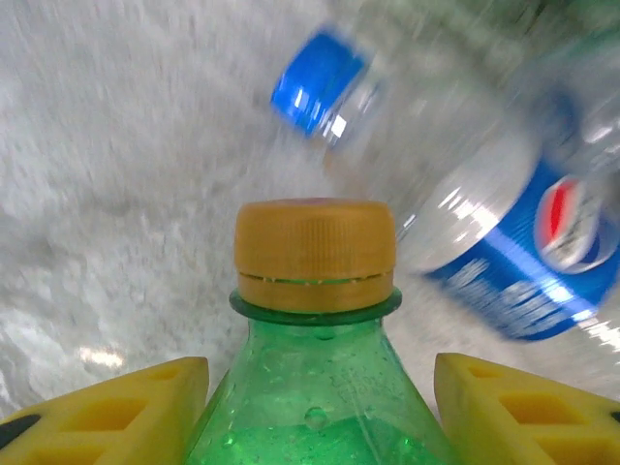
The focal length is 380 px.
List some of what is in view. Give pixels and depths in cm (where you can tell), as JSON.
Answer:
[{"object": "green bottle", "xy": [315, 426], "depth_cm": 6.3}, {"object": "Pepsi-labelled clear bottle", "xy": [513, 241]}]

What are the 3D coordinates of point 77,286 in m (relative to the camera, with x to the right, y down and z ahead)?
(-0.082, 0.018, 0.130)

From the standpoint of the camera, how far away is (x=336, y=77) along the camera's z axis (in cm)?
10.7

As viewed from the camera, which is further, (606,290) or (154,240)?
(154,240)

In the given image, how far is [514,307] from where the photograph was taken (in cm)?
11.3

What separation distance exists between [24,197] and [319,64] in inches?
4.17

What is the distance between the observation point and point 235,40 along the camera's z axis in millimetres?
139

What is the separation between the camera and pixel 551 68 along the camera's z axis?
12.6cm

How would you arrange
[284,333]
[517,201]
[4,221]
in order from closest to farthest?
[284,333] → [517,201] → [4,221]

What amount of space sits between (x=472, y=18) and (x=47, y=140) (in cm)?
17.1

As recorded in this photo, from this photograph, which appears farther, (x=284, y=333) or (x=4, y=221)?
(x=4, y=221)

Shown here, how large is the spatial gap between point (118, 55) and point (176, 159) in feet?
0.131

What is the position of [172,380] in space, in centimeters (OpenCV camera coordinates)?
(-2.9, 3.0, 7.6)

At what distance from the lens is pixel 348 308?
0.223ft

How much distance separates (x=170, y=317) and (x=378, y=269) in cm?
9.6

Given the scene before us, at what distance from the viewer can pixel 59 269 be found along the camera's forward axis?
5.07 inches

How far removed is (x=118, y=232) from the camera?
13.2 centimetres

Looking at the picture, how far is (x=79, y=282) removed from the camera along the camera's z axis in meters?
0.130
